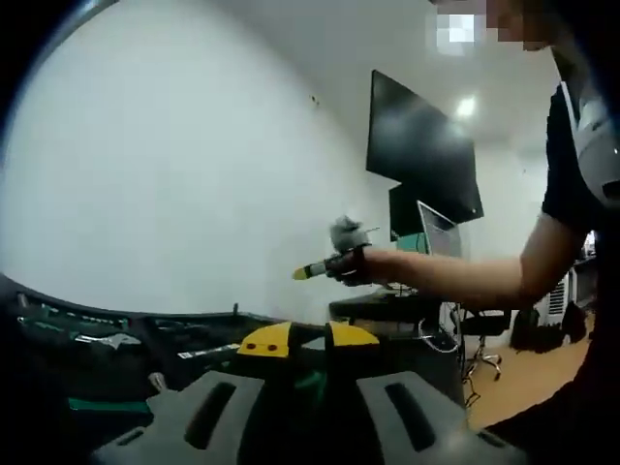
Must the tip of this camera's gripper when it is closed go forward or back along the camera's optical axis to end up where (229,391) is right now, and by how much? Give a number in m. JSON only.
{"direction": "back", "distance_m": 0.075}

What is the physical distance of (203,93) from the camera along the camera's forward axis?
0.64 metres

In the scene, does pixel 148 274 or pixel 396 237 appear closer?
pixel 148 274

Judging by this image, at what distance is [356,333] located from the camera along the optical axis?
8.8 centimetres

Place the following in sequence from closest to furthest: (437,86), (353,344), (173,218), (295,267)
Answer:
(353,344) < (173,218) < (295,267) < (437,86)

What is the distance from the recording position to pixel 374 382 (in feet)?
0.17

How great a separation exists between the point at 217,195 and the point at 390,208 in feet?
3.27

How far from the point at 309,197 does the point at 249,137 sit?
0.50 meters

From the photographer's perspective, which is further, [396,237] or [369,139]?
[396,237]

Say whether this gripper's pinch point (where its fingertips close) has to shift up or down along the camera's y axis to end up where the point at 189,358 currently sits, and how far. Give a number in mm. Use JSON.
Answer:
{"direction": "down", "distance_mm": 99}

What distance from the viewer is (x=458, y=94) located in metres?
1.25

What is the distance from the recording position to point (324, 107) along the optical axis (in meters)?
1.59

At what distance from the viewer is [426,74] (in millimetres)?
1161

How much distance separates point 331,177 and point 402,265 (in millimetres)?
1217

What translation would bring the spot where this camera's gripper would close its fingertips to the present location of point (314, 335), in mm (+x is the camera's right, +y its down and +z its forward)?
(5, 143, 225)

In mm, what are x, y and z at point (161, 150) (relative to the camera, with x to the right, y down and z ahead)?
(-504, -269, 502)

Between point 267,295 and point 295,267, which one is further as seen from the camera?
point 295,267

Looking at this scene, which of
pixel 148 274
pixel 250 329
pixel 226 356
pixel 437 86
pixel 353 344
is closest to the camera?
pixel 353 344

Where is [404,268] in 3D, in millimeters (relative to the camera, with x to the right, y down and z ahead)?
(159, 64, 329)

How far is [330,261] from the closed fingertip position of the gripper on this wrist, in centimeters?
27.9

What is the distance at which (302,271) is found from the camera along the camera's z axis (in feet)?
1.44

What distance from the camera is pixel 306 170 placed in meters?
1.23

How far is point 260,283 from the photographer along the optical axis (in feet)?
2.70

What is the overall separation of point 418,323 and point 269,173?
111.4 cm

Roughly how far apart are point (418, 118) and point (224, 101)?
81.9cm

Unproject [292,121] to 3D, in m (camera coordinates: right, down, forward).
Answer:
(-0.135, -0.702, 1.167)

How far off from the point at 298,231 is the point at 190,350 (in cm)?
90.2
